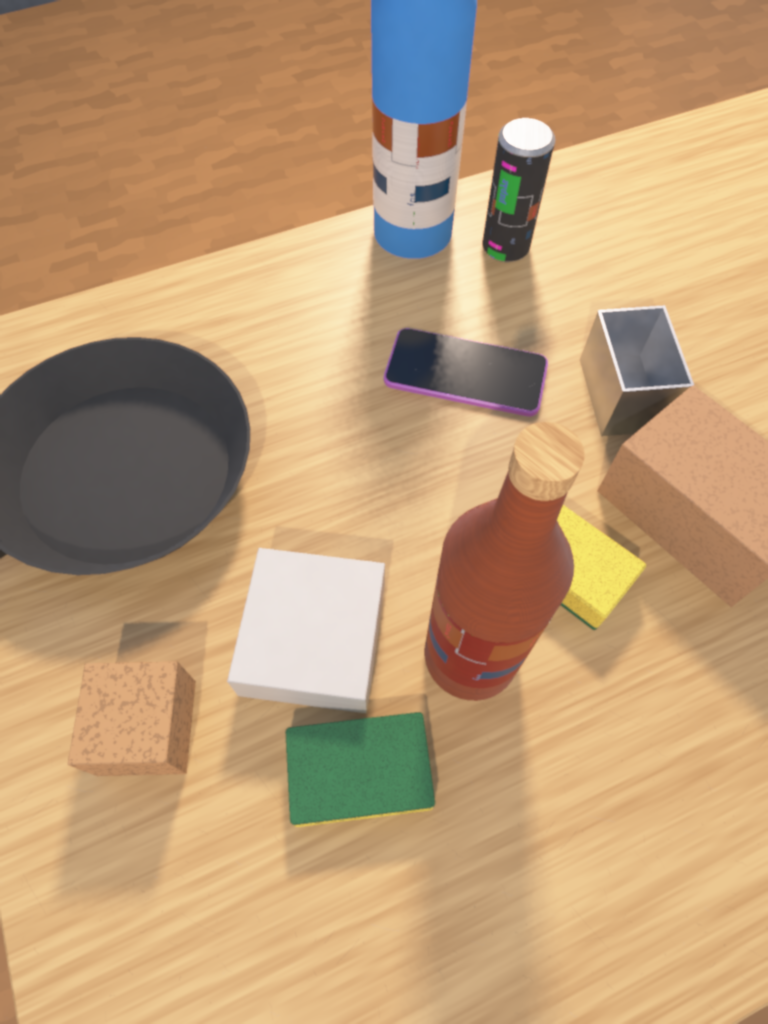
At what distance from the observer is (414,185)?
695 millimetres

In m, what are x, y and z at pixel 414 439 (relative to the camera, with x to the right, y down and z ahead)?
(0.029, -0.068, 0.668)

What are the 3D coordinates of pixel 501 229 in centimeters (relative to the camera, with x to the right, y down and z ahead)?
(12.1, -29.0, 73.4)

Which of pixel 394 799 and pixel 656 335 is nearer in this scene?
pixel 394 799

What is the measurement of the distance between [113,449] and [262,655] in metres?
0.263

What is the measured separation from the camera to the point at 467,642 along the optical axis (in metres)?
0.439

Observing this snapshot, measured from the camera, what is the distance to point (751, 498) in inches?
21.68

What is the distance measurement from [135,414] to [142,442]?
0.110 ft

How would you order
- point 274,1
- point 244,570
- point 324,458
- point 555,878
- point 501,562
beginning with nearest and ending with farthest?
point 501,562 → point 555,878 → point 244,570 → point 324,458 → point 274,1

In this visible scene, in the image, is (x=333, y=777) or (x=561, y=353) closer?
(x=333, y=777)

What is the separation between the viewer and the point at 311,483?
2.117 feet

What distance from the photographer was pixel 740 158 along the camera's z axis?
33.64 inches

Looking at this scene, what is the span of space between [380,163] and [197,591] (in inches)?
17.48

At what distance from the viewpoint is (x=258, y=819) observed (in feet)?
1.692

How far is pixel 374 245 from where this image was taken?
78.5 cm

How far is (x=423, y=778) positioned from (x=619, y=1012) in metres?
0.189

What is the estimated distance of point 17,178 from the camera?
7.133 feet
